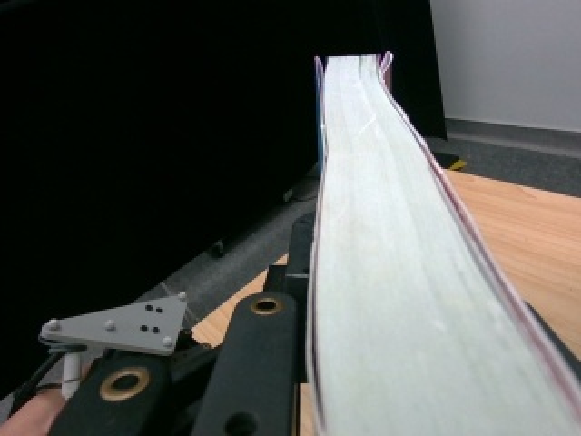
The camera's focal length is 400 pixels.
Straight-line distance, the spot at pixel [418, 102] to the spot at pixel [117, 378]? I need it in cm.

155.5 cm

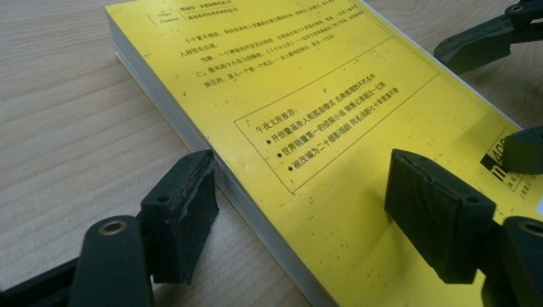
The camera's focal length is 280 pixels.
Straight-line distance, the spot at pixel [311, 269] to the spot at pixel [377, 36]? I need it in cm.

15.2 cm

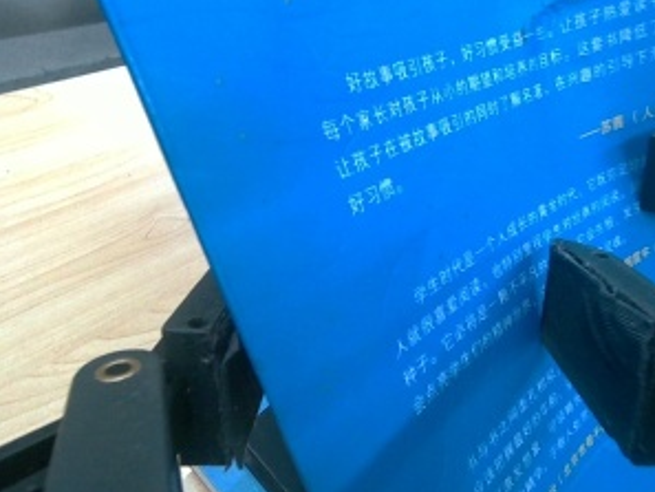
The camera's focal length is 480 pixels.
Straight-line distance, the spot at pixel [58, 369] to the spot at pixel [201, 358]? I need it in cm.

23.3 cm

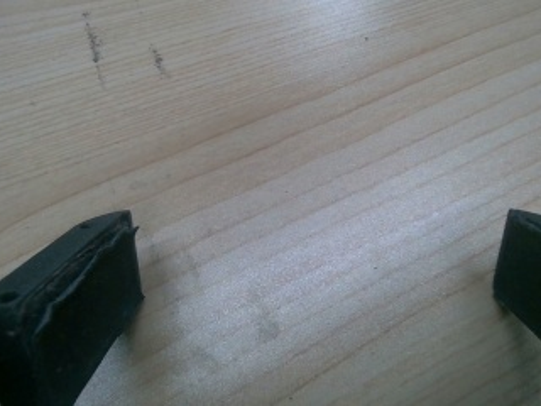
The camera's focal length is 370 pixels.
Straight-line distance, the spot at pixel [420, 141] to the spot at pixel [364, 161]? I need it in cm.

2.0 cm

